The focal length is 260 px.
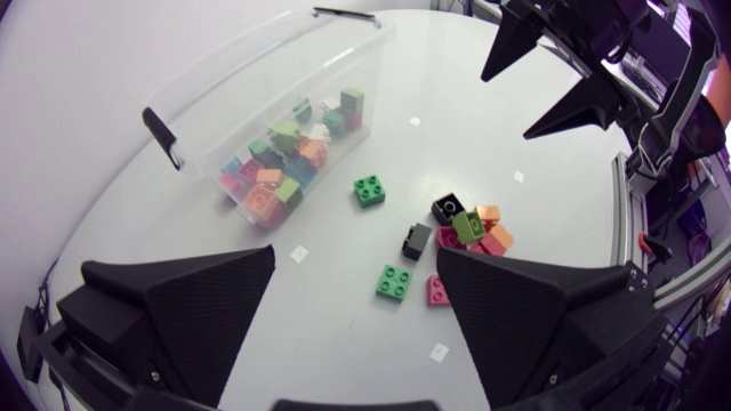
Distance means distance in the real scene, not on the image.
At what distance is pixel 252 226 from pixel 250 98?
188mm

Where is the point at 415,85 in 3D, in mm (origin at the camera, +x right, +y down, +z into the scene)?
(122, -204, 485)

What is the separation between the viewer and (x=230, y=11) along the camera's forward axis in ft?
1.50

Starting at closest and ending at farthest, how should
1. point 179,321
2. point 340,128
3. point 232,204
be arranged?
point 179,321 → point 340,128 → point 232,204

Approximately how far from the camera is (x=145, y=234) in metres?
0.32

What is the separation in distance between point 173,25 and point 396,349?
67.9 centimetres

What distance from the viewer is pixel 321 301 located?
267 millimetres

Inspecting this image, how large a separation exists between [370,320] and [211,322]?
227 mm

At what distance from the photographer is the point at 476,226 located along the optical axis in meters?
0.27

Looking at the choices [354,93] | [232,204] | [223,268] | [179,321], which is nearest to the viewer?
[179,321]

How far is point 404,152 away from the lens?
1.258 ft

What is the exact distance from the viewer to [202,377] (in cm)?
5.0

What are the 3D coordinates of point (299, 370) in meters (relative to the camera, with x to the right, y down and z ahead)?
(-0.059, 0.197, 0.222)

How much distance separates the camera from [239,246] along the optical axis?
12.13 inches

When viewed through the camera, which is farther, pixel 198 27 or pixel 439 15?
pixel 439 15

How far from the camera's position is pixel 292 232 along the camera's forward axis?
1.041 ft

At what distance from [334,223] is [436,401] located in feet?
0.82

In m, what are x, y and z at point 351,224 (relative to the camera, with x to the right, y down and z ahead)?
(-0.004, 0.048, 0.321)

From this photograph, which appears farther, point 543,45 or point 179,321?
point 543,45

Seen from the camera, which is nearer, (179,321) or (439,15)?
(179,321)

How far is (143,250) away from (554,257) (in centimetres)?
61.5

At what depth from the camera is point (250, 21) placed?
1.711 feet

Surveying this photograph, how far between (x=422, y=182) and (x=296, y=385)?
0.992 feet
